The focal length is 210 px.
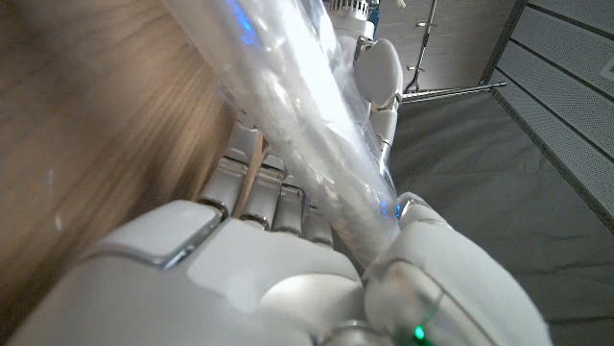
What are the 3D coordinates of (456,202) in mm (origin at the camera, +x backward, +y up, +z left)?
(-609, -57, -415)

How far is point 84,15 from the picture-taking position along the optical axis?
92mm

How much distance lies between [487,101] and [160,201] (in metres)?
1.08

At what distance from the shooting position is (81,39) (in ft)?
0.29

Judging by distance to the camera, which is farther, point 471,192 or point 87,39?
point 471,192

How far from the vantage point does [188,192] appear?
0.15m

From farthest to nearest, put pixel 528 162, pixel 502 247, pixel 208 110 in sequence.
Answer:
1. pixel 528 162
2. pixel 502 247
3. pixel 208 110

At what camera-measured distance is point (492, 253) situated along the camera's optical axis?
531mm

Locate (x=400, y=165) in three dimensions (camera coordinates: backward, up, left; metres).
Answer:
(-0.697, 0.045, -0.293)

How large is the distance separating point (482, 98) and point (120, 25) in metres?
1.08

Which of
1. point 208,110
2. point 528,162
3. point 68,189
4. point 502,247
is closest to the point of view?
point 68,189

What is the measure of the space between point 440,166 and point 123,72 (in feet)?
2.51

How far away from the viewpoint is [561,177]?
62.2 cm

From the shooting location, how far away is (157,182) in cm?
12.6

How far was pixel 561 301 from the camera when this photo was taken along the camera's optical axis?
1.529ft

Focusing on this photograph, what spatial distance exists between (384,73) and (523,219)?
2.070ft

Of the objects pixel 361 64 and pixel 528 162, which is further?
pixel 528 162

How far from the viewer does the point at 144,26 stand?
0.12 meters

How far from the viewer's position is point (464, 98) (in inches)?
33.31

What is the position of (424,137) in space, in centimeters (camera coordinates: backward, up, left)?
(-74.9, 13.8, -40.0)

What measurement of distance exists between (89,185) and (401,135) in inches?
31.83

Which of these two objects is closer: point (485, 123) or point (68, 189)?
point (68, 189)

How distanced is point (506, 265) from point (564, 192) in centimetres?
29.9
